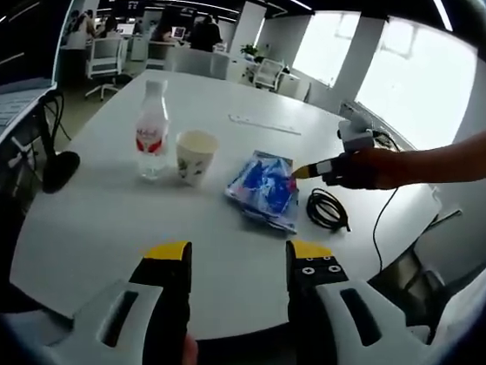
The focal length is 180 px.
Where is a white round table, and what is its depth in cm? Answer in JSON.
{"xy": [112, 225], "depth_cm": 20.9}
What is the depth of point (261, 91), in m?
1.094
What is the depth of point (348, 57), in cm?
247.1
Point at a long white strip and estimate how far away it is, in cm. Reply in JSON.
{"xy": [264, 125], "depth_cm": 65.1}
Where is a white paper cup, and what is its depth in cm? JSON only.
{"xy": [195, 156], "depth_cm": 28.0}
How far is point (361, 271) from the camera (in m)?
0.254
